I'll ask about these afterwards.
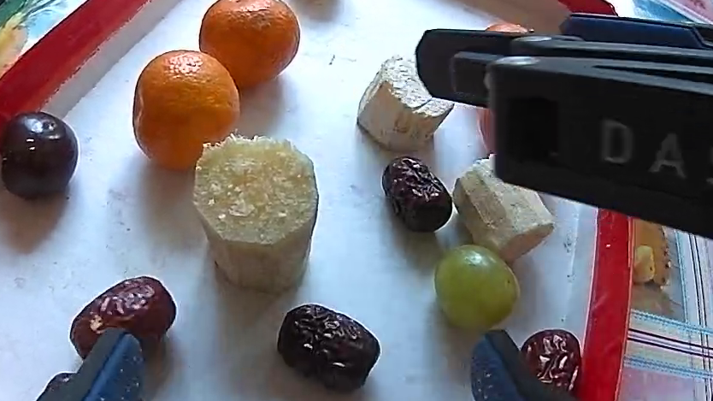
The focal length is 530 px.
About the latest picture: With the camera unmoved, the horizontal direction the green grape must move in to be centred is left.
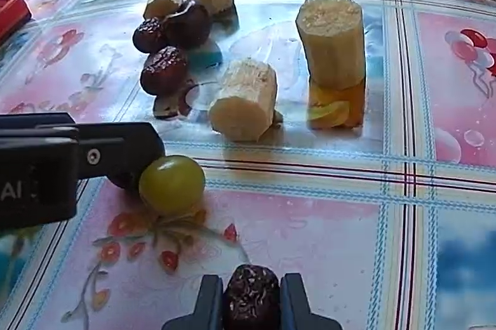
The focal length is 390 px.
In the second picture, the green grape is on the left.
